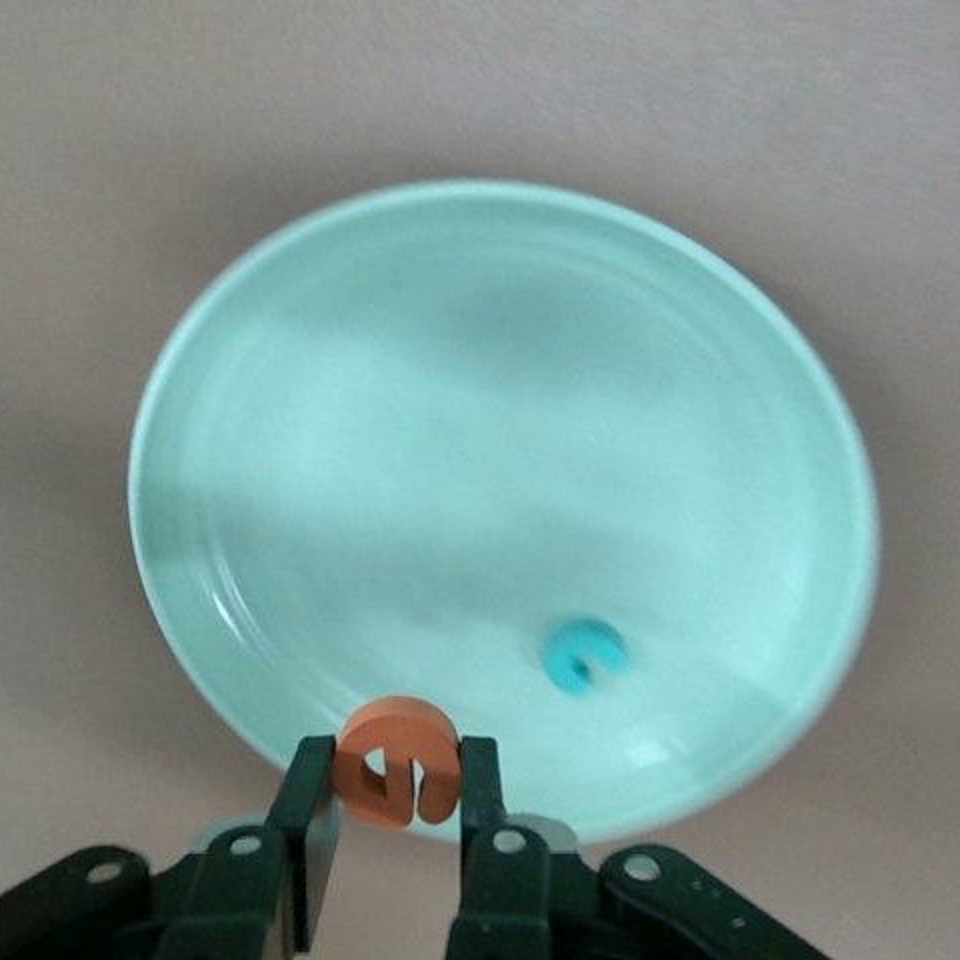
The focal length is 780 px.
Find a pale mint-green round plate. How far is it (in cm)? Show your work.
Pixel: (471, 419)
Endpoints: (142, 408), (872, 588)
Span in pixels = √((872 − 142)² + (588 − 408)²) = 752 px
Physical span ≈ 19.3 cm
Depth = focal length × physical span / span in pixels = 780 × 19.3 / 752 = 20.0 cm
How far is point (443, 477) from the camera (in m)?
0.222
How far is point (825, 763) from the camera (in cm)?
24.8
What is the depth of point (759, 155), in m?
0.181
